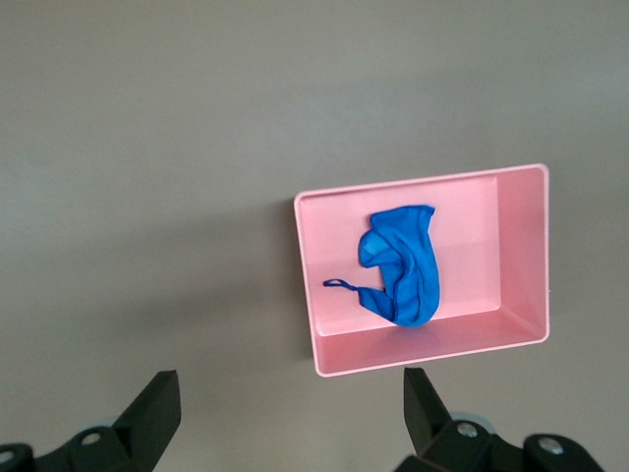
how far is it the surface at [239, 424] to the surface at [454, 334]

~0.366 m

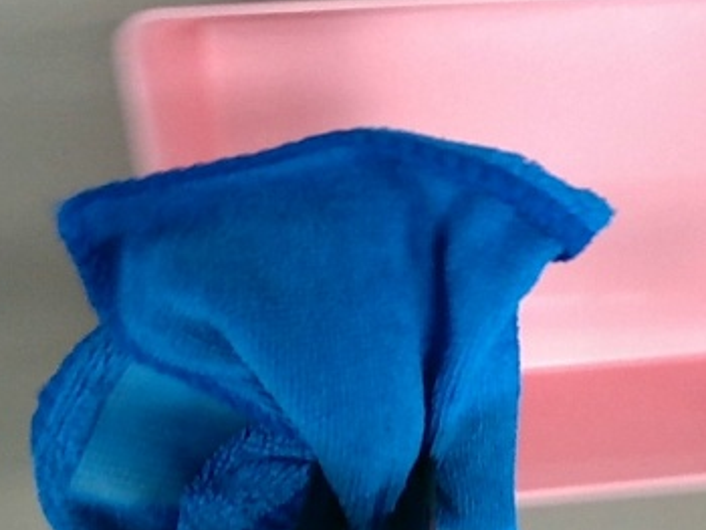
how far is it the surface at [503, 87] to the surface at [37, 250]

~0.261 m

